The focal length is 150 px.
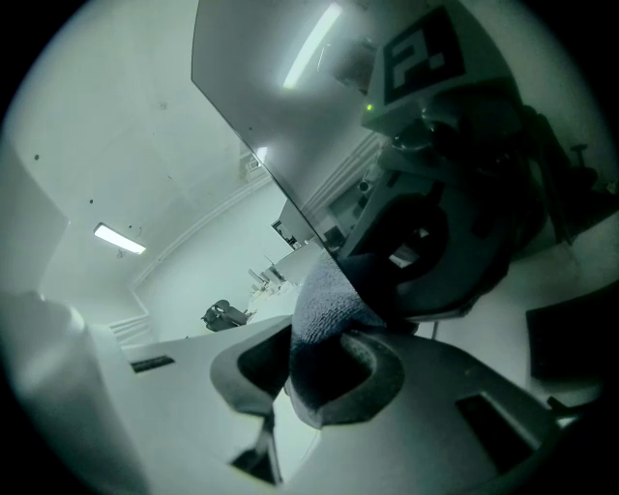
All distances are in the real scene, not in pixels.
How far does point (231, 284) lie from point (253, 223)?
1.64m

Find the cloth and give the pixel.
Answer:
(324, 329)

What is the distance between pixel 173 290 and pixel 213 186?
8.943ft

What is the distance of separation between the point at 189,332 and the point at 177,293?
932mm

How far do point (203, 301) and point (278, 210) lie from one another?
3.04m

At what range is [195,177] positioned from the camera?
2569 mm

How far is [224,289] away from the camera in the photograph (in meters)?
3.08

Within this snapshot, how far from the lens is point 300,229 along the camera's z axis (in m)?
0.80

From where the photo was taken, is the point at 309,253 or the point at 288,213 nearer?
the point at 309,253

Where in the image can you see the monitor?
(280, 106)

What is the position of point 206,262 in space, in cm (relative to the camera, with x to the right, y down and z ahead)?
(-238.7, 45.1, 305.9)

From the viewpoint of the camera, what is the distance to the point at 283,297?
119.3 cm

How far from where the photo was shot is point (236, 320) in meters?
1.41

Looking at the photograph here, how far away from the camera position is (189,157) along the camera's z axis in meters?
2.06

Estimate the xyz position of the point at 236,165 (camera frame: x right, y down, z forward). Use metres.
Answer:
(-1.868, -2.052, 3.383)

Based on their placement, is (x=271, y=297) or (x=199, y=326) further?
(x=199, y=326)

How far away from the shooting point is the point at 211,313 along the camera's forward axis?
2.02 m

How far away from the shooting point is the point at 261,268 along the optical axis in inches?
139.33

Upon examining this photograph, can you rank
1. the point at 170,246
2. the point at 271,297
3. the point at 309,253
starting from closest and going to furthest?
1. the point at 309,253
2. the point at 271,297
3. the point at 170,246
